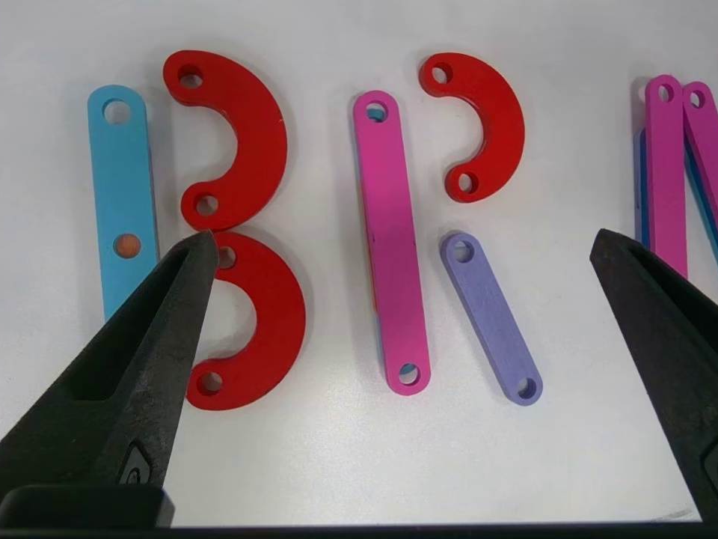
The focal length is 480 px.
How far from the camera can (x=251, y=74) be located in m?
0.196

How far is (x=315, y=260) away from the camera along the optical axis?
0.691 feet

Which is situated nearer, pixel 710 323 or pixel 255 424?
pixel 710 323

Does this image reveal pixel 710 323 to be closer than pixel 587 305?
Yes

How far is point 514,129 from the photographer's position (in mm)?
223

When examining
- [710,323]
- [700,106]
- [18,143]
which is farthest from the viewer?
[700,106]

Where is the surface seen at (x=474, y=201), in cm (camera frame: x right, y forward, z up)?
(5.5, 22.7, 3.2)

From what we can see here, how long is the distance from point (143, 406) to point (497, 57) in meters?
0.221

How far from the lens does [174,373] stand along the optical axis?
93mm

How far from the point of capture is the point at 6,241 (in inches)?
7.32

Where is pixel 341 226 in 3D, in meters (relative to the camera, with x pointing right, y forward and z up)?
(-0.007, 0.213, 0.019)

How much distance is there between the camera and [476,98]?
0.721ft

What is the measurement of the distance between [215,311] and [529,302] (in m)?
0.146

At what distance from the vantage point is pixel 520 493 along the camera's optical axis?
230mm

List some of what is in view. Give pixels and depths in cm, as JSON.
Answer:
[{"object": "pink strip", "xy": [391, 239], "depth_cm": 21.0}, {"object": "red curve", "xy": [491, 123], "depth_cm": 22.1}, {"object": "blue strip", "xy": [120, 194], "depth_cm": 18.3}, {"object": "purple strip", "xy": [491, 318], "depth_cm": 22.1}]

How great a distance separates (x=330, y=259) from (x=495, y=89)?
0.110 metres

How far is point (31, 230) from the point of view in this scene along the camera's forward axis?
0.188 m
